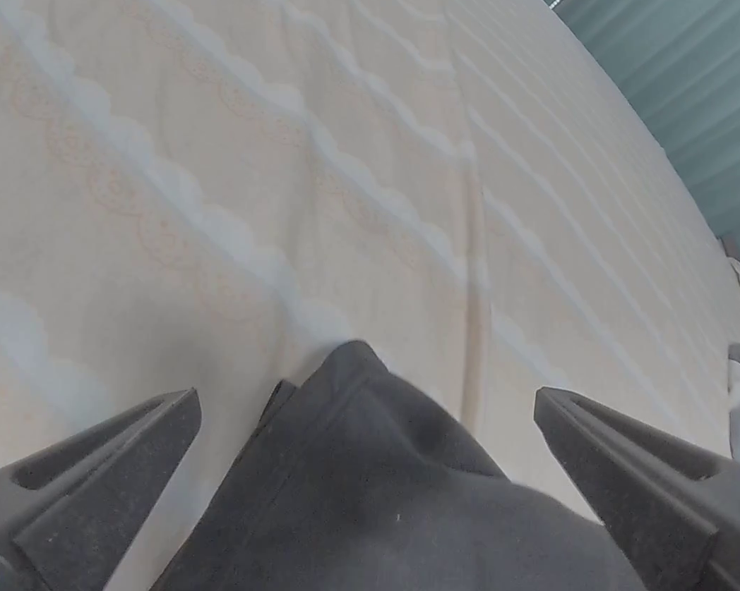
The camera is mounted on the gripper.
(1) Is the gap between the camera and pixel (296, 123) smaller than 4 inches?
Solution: No.
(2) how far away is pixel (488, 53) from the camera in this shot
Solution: 13.4 inches.
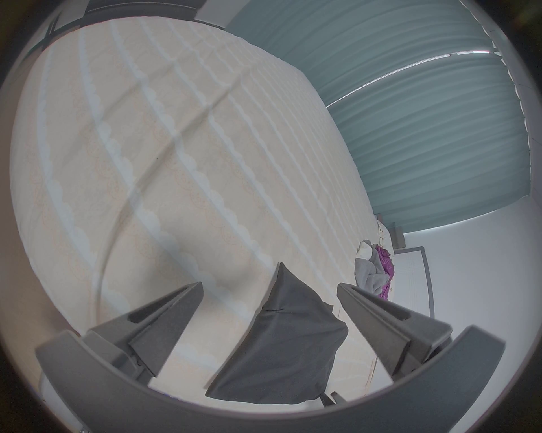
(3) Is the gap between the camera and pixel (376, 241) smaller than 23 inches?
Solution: No.
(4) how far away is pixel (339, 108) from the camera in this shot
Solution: 43.4 inches.
